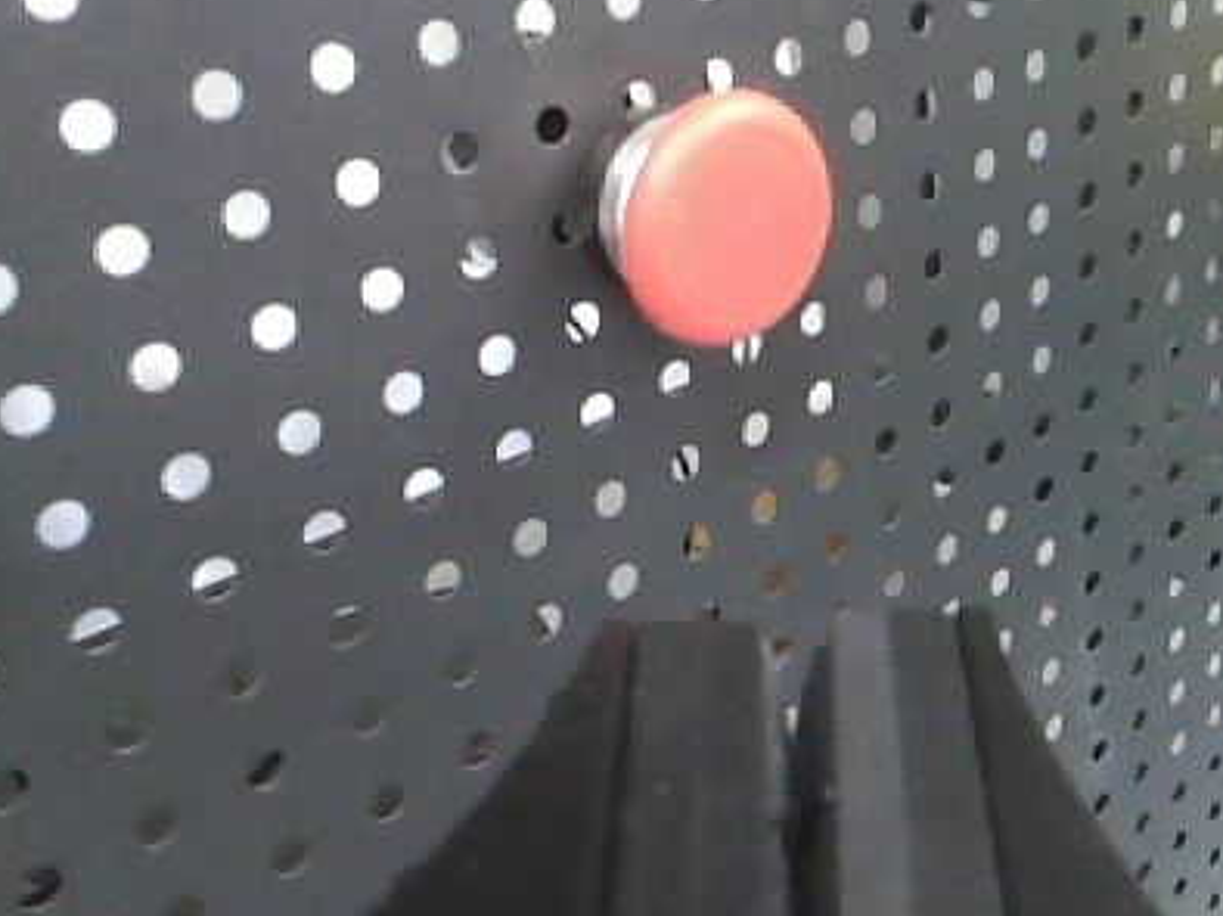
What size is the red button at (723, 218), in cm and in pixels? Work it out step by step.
Actual size ≈ 3.7 cm
Edges: (668, 113), (778, 322)
Size in pixels = √((778 - 668)² + (322 - 113)²) = 236 px
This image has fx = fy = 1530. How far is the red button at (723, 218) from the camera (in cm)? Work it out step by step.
Depth = focal length · actual size / size in pixels = 1530 · 3.7 / 236 = 24.0 cm
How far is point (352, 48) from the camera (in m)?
0.21
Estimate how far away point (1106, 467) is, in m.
0.35
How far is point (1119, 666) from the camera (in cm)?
37.3
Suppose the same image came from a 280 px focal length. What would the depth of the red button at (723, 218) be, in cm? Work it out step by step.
Depth = focal length · actual size / size in pixels = 280 · 3.7 / 236 = 4.4 cm
